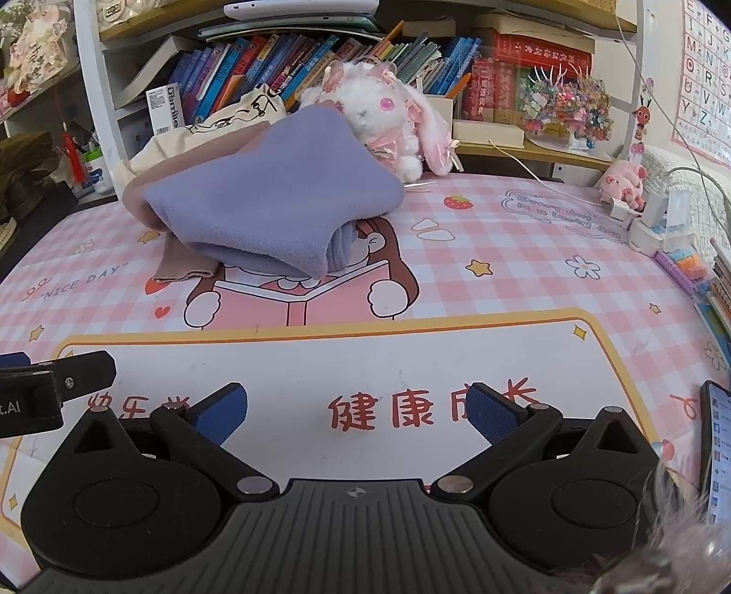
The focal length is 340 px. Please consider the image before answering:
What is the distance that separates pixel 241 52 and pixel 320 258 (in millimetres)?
450

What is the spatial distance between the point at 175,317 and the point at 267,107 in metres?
0.370

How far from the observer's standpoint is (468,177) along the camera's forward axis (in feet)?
1.523

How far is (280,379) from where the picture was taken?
22.1cm

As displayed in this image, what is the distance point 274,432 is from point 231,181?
0.216 meters

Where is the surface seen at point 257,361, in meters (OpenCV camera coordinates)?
(-0.069, 0.040, 0.233)

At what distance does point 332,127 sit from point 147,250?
265 mm

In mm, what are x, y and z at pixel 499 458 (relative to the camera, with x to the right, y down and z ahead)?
(31, 33, 64)

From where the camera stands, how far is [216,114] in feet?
1.525

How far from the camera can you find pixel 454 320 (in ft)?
0.832

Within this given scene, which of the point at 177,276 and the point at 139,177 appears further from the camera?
the point at 139,177

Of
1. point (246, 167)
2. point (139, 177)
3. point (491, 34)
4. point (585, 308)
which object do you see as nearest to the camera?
point (585, 308)

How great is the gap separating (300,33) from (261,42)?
6.7cm

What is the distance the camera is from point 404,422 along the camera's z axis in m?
0.194

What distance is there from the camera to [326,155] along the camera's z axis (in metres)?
0.335

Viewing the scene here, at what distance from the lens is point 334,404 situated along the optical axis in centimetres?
20.6

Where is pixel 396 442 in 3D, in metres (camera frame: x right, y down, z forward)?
(0.024, 0.079, 0.185)

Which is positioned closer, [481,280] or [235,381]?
[235,381]

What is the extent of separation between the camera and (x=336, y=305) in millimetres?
272

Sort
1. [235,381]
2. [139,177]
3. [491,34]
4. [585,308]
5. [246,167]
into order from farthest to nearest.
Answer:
1. [491,34]
2. [139,177]
3. [246,167]
4. [585,308]
5. [235,381]

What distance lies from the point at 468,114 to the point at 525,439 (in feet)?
1.844

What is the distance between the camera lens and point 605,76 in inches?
15.13

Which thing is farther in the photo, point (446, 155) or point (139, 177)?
point (446, 155)
